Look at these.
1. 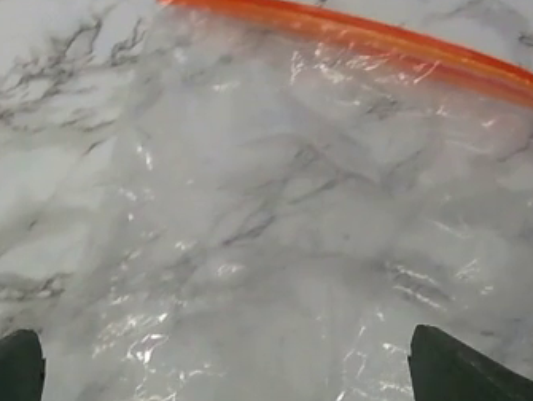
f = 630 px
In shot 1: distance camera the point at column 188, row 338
0.300 m
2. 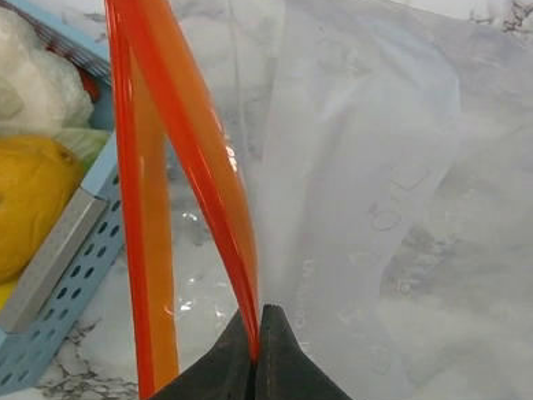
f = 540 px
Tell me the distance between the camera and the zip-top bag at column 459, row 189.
0.308 m
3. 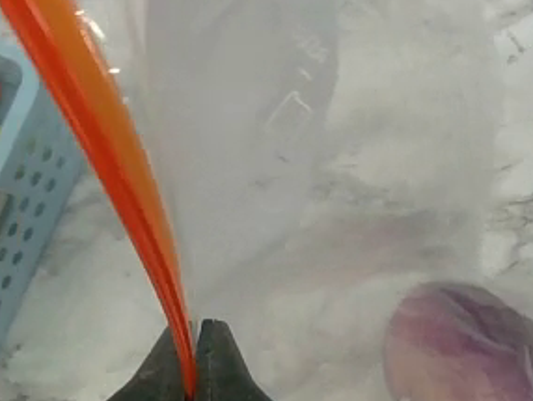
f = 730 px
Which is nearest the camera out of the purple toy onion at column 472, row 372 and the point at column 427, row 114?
The purple toy onion at column 472, row 372
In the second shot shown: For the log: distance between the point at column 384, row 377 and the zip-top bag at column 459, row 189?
0.116 m
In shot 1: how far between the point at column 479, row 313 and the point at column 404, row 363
0.045 m
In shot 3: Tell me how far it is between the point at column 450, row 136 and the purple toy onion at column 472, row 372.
0.136 m
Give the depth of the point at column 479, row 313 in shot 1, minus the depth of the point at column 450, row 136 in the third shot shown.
-0.064 m
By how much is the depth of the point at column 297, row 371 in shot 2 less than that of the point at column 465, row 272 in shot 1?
0.218 m
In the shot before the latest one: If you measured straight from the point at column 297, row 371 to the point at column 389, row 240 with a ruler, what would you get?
0.227 m
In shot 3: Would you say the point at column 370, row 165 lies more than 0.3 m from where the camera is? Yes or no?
Yes
